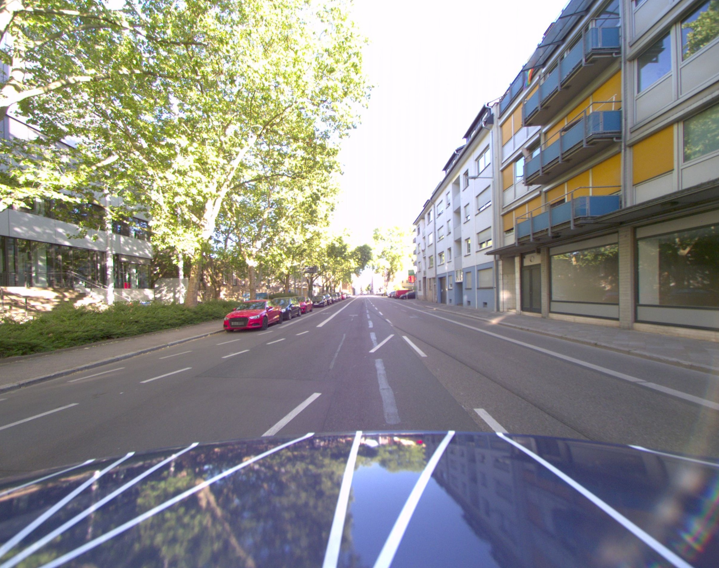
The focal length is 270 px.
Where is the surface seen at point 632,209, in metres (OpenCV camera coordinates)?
(8.80, -2.39, 8.90)

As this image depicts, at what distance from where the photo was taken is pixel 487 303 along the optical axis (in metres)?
19.4

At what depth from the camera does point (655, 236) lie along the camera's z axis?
8.22 meters

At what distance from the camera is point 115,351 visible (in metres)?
8.56

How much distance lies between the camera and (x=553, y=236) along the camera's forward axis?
34.3ft

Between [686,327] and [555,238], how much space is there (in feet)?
14.8

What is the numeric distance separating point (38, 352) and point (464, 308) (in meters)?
23.2

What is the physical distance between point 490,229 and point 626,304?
1075 cm

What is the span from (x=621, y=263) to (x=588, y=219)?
1866mm

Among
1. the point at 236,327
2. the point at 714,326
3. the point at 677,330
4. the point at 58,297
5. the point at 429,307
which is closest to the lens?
the point at 714,326

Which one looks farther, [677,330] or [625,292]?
[625,292]

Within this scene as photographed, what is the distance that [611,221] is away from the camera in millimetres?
8457

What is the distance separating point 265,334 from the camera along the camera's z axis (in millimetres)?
11926

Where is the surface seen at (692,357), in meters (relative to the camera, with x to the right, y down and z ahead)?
(7.44, 1.66, 6.02)

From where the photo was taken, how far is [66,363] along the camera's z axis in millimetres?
7066

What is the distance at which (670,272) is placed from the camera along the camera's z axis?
1273 centimetres

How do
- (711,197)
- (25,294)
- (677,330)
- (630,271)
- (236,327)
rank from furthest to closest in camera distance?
(25,294) > (236,327) > (630,271) > (677,330) > (711,197)

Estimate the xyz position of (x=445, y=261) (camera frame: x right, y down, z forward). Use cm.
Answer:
(912, -236, 2892)

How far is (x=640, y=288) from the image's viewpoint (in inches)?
343

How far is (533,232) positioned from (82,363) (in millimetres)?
15859

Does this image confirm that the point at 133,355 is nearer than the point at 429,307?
Yes

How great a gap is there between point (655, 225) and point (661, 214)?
2.06 ft

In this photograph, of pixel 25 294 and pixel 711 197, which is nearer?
pixel 711 197
